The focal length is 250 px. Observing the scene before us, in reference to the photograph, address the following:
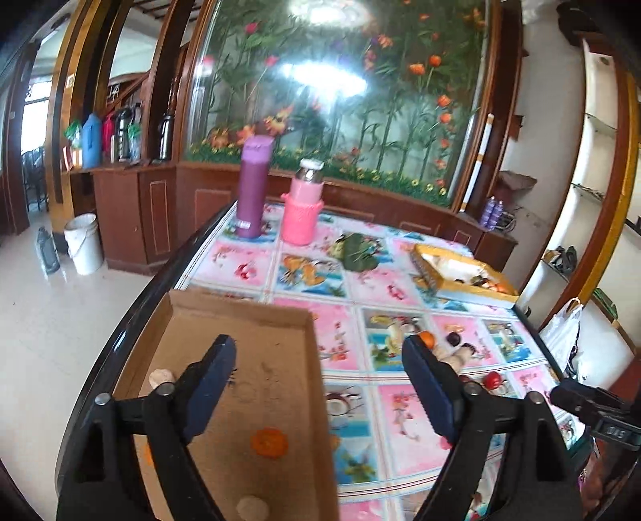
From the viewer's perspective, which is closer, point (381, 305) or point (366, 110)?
point (381, 305)

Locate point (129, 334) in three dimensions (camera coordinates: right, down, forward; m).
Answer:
(-0.261, 0.088, 0.256)

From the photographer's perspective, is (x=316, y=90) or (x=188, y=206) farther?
(x=188, y=206)

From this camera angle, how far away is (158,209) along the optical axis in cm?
124.7

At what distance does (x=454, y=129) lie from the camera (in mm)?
1241

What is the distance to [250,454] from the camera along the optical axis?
0.589ft

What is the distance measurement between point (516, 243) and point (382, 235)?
59.66 inches

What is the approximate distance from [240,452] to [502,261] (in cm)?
201.2

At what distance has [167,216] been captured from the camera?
4.317ft

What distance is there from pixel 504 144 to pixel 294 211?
1.705m

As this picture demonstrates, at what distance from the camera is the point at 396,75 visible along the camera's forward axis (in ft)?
3.442

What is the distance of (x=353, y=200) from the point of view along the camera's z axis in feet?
4.555

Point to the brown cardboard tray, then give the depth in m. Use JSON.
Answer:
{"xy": [240, 309], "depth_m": 0.322}

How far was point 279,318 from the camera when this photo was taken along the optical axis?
0.333 m

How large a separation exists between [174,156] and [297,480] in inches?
62.15

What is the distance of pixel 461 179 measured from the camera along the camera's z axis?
1380 millimetres

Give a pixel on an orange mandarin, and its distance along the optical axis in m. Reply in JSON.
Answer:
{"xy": [269, 442], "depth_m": 0.178}

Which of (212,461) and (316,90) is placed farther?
(316,90)

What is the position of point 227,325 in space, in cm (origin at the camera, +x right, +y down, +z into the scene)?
(-12.6, 7.7, 31.6)
